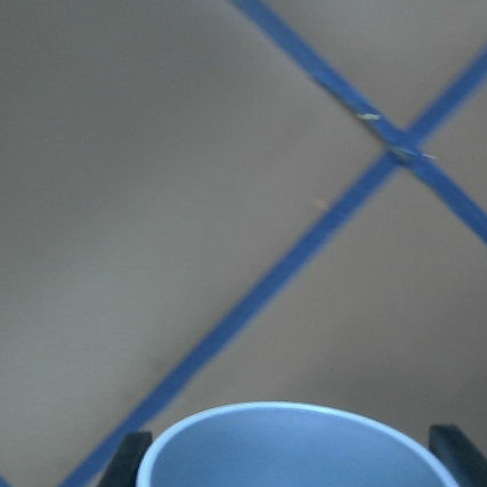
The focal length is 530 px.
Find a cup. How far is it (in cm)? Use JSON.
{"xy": [248, 464], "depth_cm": 17.1}
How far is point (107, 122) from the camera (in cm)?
24.0
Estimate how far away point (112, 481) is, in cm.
12.1
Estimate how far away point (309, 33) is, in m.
0.24
